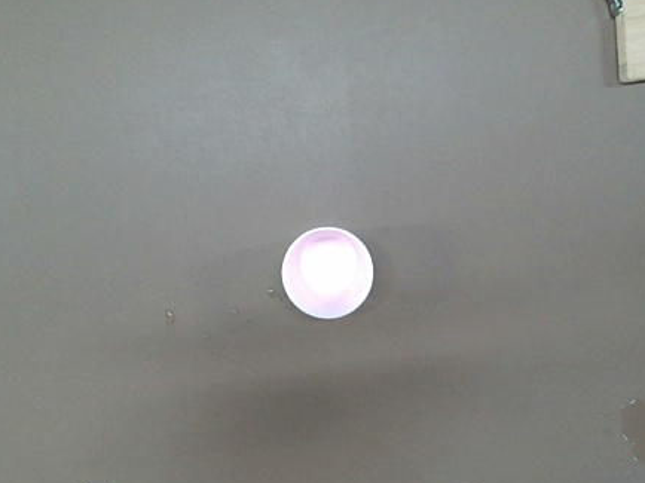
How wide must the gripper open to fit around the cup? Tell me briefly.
Looks like 0.086 meters.
